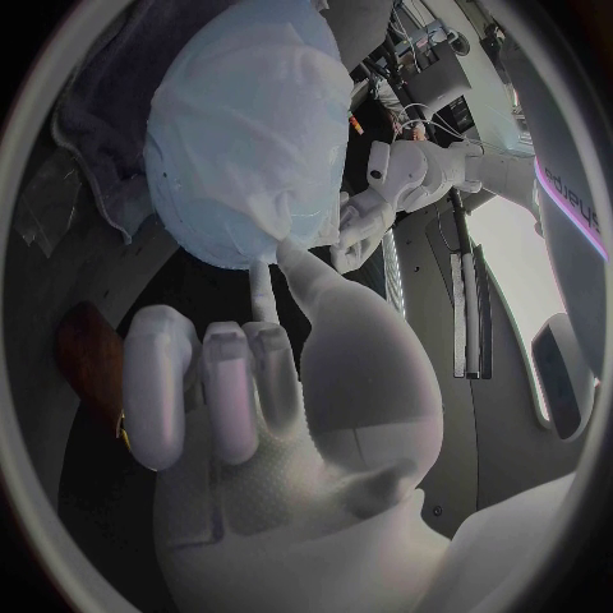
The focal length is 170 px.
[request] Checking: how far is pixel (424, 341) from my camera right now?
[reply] 1.238 m
